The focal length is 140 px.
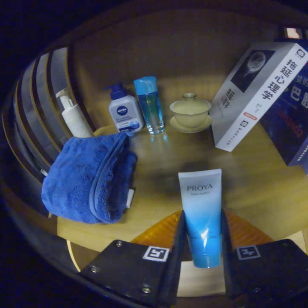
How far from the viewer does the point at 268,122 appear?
218mm

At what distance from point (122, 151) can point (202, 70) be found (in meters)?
0.26

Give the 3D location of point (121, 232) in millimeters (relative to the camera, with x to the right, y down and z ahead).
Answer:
(-59, 122, 167)

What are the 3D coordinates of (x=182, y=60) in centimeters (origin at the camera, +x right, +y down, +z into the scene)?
(3.7, -23.5, 23.9)

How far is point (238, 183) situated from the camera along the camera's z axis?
6.77 inches

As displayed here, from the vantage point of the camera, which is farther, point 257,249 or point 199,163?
point 199,163

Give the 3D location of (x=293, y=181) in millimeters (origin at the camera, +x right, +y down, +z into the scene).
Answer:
(213, 50, 135)

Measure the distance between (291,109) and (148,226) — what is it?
0.30 metres

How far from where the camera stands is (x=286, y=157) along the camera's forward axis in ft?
0.52

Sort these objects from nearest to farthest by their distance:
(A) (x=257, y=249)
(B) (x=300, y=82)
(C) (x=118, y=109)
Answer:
(A) (x=257, y=249) < (B) (x=300, y=82) < (C) (x=118, y=109)

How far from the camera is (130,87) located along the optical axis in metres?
0.30

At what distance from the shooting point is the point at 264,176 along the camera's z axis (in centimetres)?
16.3

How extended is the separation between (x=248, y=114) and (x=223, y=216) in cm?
15.7

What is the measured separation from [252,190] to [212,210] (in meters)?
0.09

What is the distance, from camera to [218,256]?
0.10 metres

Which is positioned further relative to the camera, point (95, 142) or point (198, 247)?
point (95, 142)

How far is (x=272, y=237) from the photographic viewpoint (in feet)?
0.31

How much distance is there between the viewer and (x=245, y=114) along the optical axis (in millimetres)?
157

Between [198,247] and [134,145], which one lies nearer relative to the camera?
[198,247]

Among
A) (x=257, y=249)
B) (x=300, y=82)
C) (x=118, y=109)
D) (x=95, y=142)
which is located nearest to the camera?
(x=257, y=249)

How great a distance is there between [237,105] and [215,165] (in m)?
0.12

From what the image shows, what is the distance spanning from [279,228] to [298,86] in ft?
0.80

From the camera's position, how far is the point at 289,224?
9.5 cm
